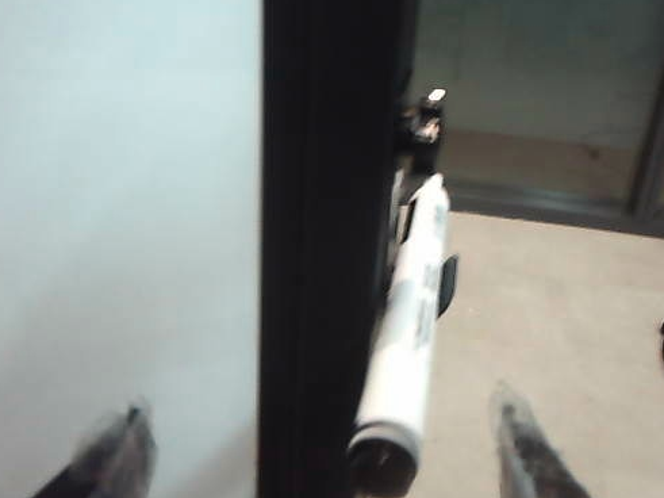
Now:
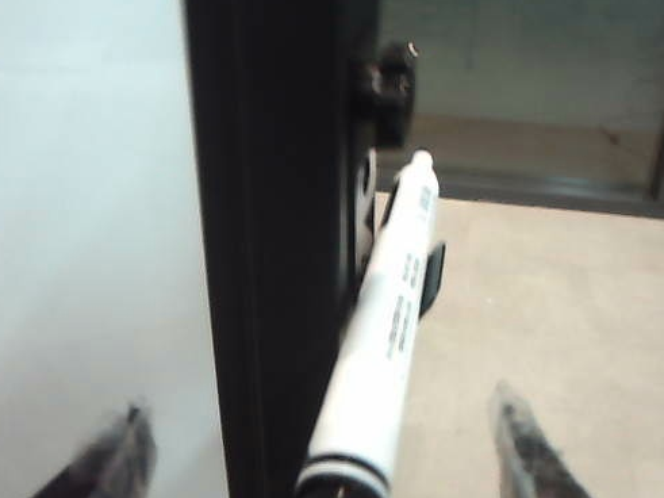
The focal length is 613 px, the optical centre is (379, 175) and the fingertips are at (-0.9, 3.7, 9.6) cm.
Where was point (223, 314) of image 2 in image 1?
[272, 309]
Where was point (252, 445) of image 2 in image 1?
[283, 431]
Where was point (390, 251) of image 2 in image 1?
[412, 260]
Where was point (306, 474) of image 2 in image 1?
[355, 439]
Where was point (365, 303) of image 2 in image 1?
[396, 304]
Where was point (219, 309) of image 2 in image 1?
[269, 304]
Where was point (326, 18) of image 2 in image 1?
[382, 76]
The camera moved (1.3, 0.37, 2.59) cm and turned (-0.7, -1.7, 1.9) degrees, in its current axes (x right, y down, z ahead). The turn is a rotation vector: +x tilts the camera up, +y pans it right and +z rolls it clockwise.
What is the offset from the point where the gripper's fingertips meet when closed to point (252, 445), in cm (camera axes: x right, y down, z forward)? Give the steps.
Same point in image 1: (283, 431)
Lens distortion: small
With the camera's turn undone = (283, 431) rotated by (0.7, 1.7, -1.9) degrees = (310, 424)
Shift in x = 310 - 252 = 58 px
Pixels from centre = 310 - 379 = -69 px
Depth = (focal length × move right - pixels from centre × move ahead) / shift = (613 × 1.3 - (-69) × 2.59) / 58 = (796.9 - (-178.71)) / 58 = 975.61 / 58 = 16.8 cm
Right of the camera = (x - centre x) × depth / focal length = (252 - 379) × 16.8 / 613 = -3.5 cm
Down from the camera = (y - centre y) × depth / focal length = (445 - 175) × 16.8 / 613 = 7.4 cm
Offset = (right, down, depth) - fingertips = (-3.5, 7.4, 16.8) - (-0.9, 3.7, 9.6) = (-2.6, 3.7, 7.2) cm
Would closing now pinch that exact spot? no
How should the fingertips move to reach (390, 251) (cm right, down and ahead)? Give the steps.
Same point in image 1: (412, 260)
Lens distortion: small
With the camera's turn undone = (412, 260) rotated by (0.7, 1.7, -1.9) degrees = (433, 251)
Shift in x = 433 - 390 = 43 px
Pixels from centre = 433 - 379 = 54 px
Depth = (focal length × move right - pixels from centre × move ahead) / shift = (613 × 1.3 - 54 × 2.59) / 43 = (796.9 - 139.86) / 43 = 657.04 / 43 = 15.3 cm
Right of the camera = (x - centre x) × depth / focal length = (390 - 379) × 15.3 / 613 = 0.3 cm
Down from the camera = (y - centre y) × depth / focal length = (251 - 175) × 15.3 / 613 = 1.9 cm
Offset = (right, down, depth) - fingertips = (0.3, 1.9, 15.3) - (-0.9, 3.7, 9.6) = (1.2, -1.8, 5.7) cm
Would closing now pinch that exact spot? no
